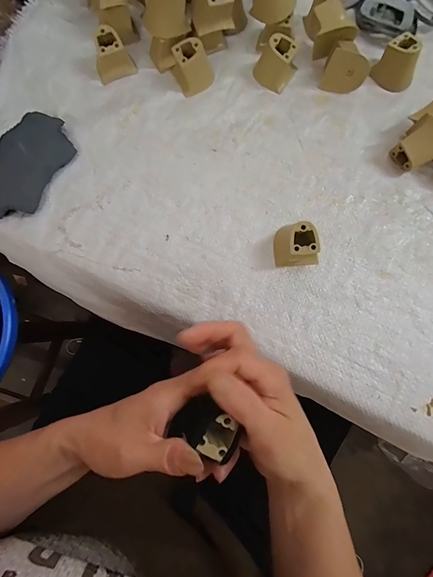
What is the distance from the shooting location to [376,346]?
0.300m

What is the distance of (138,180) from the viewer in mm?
338

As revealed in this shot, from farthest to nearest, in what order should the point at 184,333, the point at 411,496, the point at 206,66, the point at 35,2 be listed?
the point at 411,496 → the point at 35,2 → the point at 206,66 → the point at 184,333

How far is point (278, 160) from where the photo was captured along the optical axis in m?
0.341

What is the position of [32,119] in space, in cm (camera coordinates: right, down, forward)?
(-20.4, -18.7, 33.9)

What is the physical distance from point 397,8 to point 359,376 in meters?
0.439

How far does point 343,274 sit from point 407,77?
0.242 metres

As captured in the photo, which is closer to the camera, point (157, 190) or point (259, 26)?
point (157, 190)

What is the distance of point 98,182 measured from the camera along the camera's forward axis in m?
0.335

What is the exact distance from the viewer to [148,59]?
1.240 ft

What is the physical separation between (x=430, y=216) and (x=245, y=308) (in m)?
0.221

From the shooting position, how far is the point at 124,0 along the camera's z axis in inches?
13.74

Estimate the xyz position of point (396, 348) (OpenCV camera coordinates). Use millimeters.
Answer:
(176, 58, 299)

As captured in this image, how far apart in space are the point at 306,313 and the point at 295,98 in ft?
0.820

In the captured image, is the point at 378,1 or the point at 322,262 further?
the point at 378,1

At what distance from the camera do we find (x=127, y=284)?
1.028 feet

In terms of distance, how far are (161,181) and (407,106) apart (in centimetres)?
29.5

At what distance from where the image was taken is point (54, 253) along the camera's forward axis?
32.1 cm

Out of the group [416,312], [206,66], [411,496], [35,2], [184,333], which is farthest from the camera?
[411,496]

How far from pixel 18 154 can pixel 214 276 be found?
0.828 feet

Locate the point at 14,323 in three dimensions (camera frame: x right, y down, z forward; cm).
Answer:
(-26.7, 4.6, 40.5)

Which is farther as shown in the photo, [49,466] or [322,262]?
[322,262]

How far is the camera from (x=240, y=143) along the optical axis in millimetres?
346
